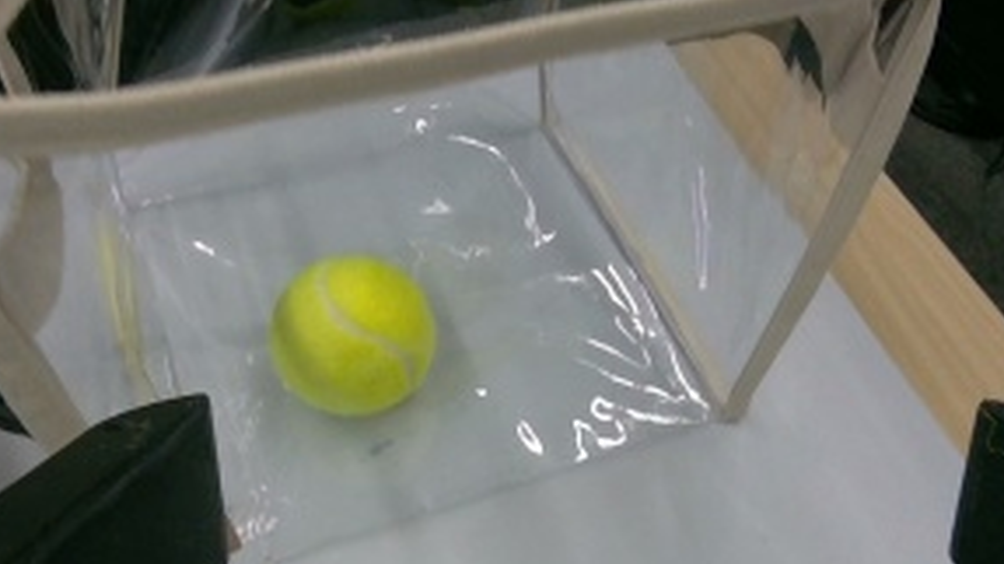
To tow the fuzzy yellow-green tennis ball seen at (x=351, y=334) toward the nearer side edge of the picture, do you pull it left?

yes

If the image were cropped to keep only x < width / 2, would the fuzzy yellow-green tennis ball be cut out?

no

